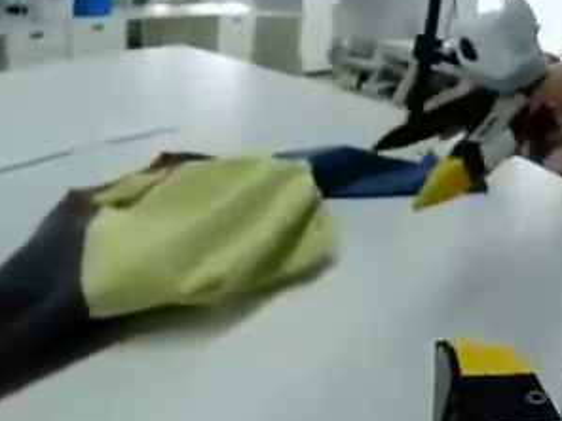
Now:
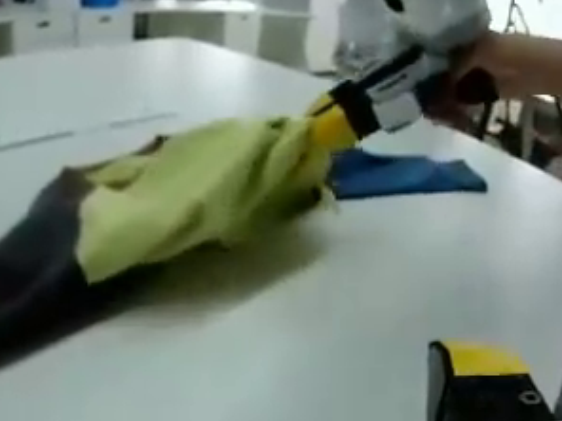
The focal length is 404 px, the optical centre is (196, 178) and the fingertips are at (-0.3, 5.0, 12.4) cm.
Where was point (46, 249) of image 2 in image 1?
[49, 273]
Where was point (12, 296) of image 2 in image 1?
[14, 319]
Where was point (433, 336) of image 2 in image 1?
[439, 336]
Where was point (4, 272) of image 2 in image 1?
[5, 296]
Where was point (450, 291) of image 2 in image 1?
[455, 291]
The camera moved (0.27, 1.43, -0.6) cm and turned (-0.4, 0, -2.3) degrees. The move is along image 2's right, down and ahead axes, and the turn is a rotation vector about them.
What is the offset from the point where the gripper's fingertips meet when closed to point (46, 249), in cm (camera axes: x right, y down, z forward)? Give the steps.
In image 1: (49, 273)
Lens distortion: too large to triangulate
Depth by eye ≈ 25.2 cm
Right of the camera ≈ -9.9 cm
Down from the camera ≈ 4.7 cm
From the fingertips = (right, down, depth) − fingertips = (-9.9, 4.7, 25.2) − (-0.3, 5.0, 12.4) = (-9.6, -0.3, 12.8) cm
Between the fingers? no
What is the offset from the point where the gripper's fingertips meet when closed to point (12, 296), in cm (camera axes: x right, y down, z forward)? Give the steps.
In image 1: (14, 319)
Lens distortion: too large to triangulate
Depth by eye ≈ 21.8 cm
Right of the camera ≈ -11.1 cm
Down from the camera ≈ 7.1 cm
From the fingertips = (right, down, depth) − fingertips = (-11.1, 7.1, 21.8) − (-0.3, 5.0, 12.4) = (-10.8, 2.1, 9.4) cm
Between the fingers? no
